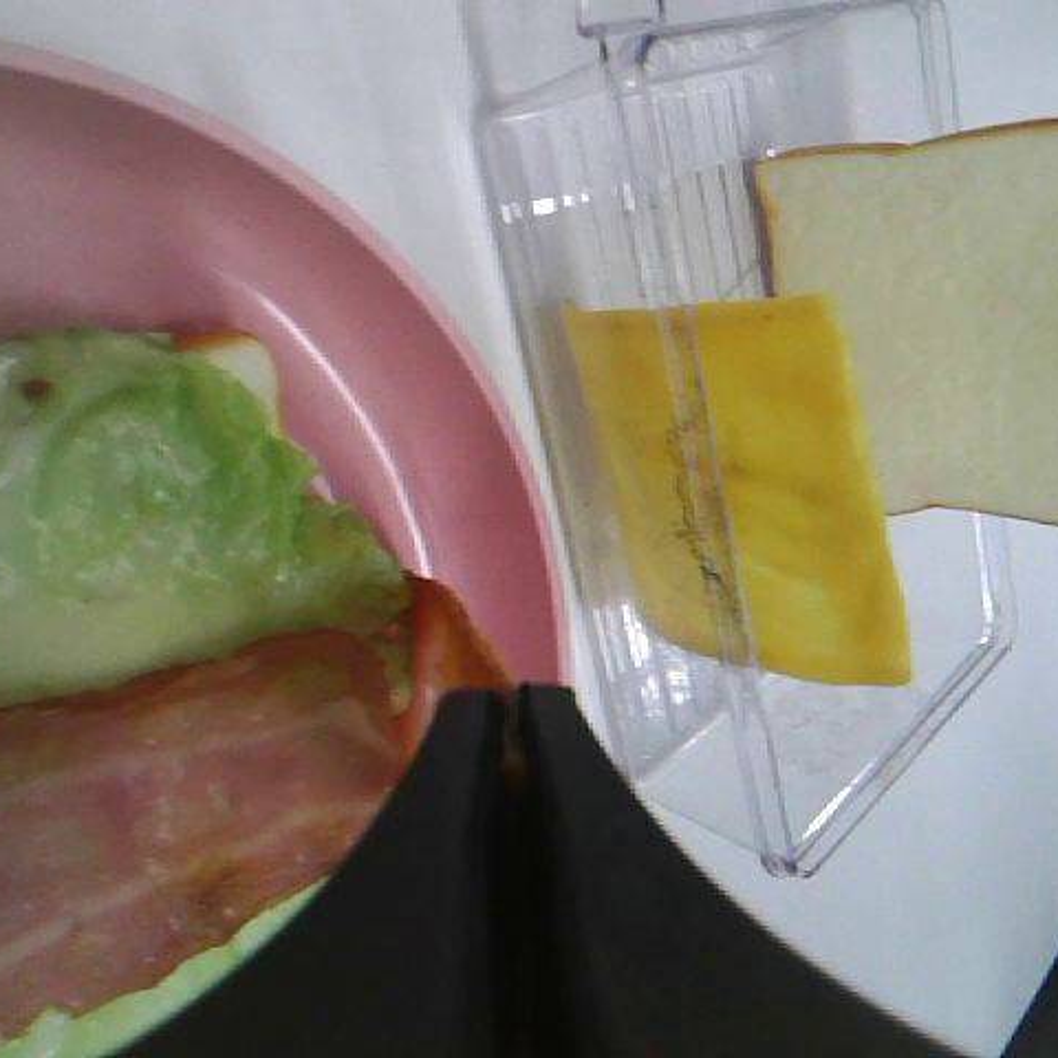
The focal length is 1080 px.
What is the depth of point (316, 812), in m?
0.18
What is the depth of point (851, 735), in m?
0.30
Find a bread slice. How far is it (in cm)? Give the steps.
Location: (1017, 270)
Endpoints: (983, 131), (983, 510)
Size in pixels = 510 − 131 = 379 px
Actual size ≈ 9.9 cm
Distance from the camera = focal length × actual size / size in pixels = 1080 × 9.9 / 379 = 28.2 cm
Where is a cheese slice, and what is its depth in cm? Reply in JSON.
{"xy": [825, 600], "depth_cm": 21.7}
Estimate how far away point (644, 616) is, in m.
0.26
